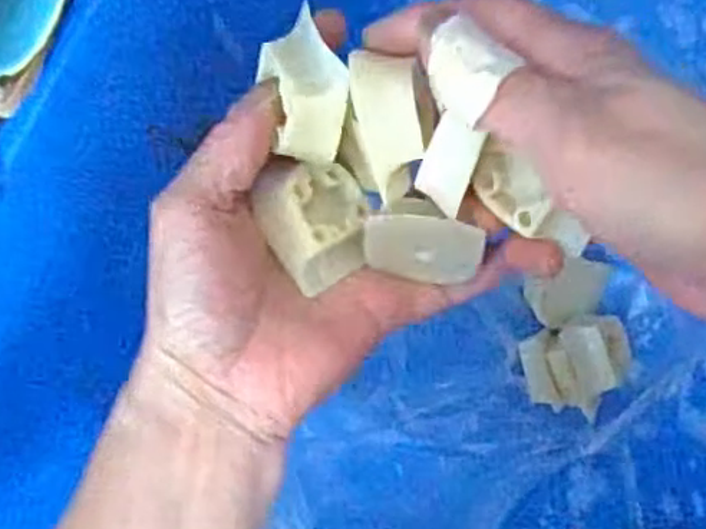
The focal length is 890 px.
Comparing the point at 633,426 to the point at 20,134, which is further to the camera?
the point at 633,426

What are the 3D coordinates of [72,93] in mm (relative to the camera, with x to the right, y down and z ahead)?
(-97, -59, 306)

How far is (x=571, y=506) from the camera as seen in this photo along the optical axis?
0.460 meters

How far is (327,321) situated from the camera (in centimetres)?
29.9

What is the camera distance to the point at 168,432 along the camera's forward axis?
0.267 metres

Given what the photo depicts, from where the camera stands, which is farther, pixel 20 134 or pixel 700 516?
pixel 700 516

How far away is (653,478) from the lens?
0.455 m

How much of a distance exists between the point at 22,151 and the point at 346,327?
0.411ft

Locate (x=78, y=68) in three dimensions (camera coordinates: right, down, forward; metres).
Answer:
(-0.093, -0.067, 0.302)

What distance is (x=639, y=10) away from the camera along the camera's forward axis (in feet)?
1.406

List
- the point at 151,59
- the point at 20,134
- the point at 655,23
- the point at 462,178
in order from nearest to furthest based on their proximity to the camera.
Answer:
the point at 462,178 < the point at 20,134 < the point at 151,59 < the point at 655,23

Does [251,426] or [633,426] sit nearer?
[251,426]

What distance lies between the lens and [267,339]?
28.5cm

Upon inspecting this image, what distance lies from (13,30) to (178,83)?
0.074m

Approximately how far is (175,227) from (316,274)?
0.057m

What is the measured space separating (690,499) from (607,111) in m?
0.304

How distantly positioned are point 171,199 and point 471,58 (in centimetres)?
10.2

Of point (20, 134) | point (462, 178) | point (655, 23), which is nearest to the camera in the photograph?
point (462, 178)

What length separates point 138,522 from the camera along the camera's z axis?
25.0cm

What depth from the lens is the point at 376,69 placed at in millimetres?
265

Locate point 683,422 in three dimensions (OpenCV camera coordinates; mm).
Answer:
(165, 79, 446)

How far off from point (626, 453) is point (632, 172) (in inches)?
10.75

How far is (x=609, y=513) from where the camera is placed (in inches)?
18.12
